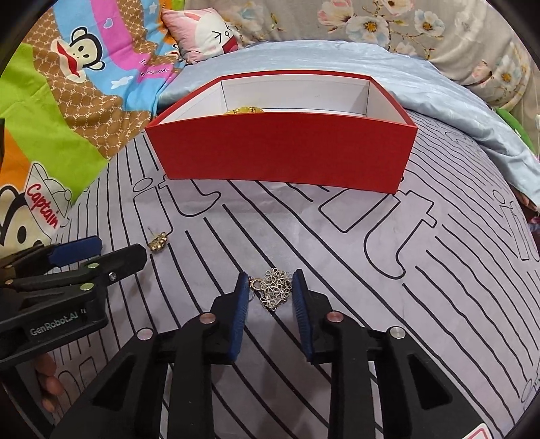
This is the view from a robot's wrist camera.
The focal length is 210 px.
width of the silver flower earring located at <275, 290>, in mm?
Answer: About 24 millimetres across.
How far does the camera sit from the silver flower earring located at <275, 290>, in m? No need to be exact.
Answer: About 0.12 metres from the camera.
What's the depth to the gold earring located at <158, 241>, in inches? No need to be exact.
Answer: Roughly 6 inches.
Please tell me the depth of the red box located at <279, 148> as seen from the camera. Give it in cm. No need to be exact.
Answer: 15 centimetres or so.
